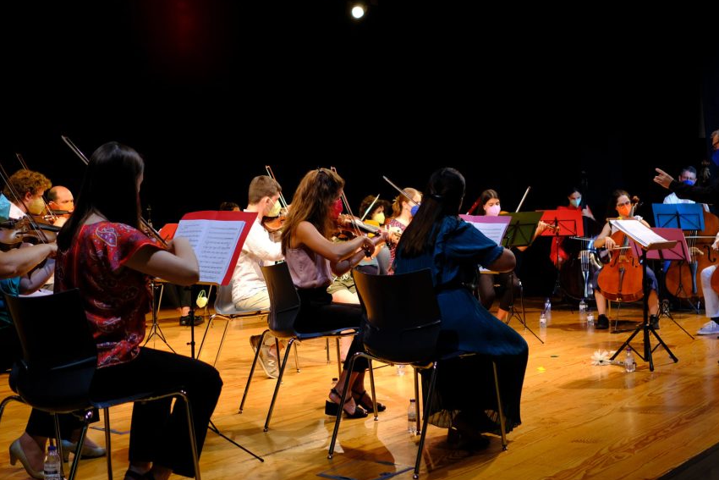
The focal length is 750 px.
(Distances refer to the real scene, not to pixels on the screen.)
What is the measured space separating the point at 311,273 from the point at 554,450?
1.38 meters

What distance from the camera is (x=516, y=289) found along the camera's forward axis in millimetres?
6527

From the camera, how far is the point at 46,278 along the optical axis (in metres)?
3.43

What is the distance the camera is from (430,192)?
10.2ft

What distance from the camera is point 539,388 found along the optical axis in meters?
4.26

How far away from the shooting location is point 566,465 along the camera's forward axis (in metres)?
2.86

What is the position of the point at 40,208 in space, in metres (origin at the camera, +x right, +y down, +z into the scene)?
(-2.19, -0.21, 5.13)

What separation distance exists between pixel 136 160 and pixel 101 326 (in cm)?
52

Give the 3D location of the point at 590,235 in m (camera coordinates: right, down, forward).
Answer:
(2.79, -0.05, 9.02)

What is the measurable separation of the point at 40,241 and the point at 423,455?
5.96 ft

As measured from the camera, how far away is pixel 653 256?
18.6 feet

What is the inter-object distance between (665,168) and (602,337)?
141 inches

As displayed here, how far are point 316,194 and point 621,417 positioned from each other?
1.81 m

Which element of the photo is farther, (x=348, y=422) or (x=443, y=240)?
(x=348, y=422)

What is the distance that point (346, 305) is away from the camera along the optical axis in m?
3.69

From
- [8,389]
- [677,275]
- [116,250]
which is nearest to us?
[116,250]

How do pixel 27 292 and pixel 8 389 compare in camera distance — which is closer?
pixel 27 292

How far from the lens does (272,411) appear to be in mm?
3799

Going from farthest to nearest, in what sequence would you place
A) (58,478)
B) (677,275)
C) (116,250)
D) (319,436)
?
(677,275) → (319,436) → (58,478) → (116,250)

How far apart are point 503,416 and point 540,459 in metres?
0.24

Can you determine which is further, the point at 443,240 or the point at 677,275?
the point at 677,275

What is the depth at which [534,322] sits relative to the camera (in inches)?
280

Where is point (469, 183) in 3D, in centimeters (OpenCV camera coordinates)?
(148, -77, 1009)
